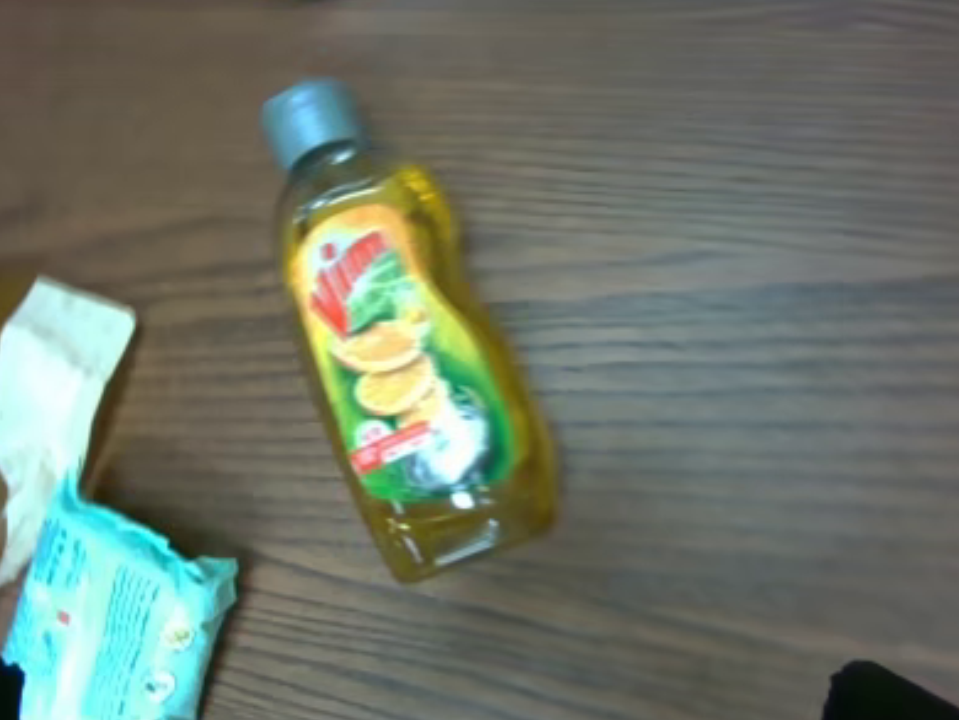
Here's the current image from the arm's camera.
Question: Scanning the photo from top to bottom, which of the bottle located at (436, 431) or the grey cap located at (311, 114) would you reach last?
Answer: the bottle

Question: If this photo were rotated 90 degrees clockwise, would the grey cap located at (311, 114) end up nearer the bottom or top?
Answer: top

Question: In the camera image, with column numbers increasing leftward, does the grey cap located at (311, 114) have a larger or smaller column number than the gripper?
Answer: larger

